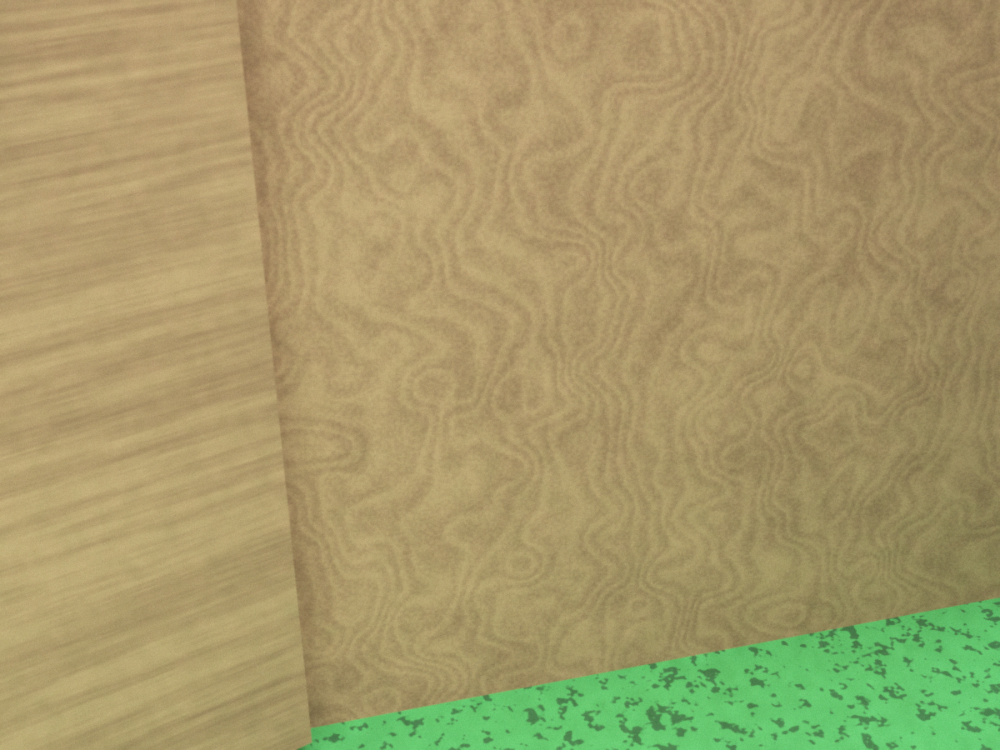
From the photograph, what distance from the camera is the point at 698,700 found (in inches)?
17.07

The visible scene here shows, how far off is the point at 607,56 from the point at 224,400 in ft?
0.436

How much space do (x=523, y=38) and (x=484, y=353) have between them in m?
0.088

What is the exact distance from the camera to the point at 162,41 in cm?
30.7

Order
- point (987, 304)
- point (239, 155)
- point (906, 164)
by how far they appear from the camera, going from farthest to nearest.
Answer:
1. point (987, 304)
2. point (906, 164)
3. point (239, 155)

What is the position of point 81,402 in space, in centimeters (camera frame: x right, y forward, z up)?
(-10.1, 32.9, -0.7)

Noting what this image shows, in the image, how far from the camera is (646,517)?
0.423 metres

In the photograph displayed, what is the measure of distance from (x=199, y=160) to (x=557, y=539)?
0.540 feet

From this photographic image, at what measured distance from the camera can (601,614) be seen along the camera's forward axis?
0.435 metres

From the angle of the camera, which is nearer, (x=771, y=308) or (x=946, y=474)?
(x=771, y=308)

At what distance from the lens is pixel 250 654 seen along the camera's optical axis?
388mm

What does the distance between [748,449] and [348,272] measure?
141mm

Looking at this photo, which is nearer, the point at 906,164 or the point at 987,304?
the point at 906,164

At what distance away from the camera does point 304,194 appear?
0.348 m

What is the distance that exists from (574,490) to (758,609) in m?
0.087

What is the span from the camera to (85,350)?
32.4 centimetres

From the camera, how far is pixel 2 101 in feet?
0.956

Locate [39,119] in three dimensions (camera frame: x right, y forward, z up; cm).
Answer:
(-10.1, 29.8, 5.6)

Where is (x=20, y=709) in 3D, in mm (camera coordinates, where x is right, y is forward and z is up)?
(-124, 351, -86)

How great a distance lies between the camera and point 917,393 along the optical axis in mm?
429

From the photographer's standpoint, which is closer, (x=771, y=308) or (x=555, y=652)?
(x=771, y=308)

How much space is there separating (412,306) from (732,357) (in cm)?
10.0

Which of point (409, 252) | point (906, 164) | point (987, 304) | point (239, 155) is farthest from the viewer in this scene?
point (987, 304)
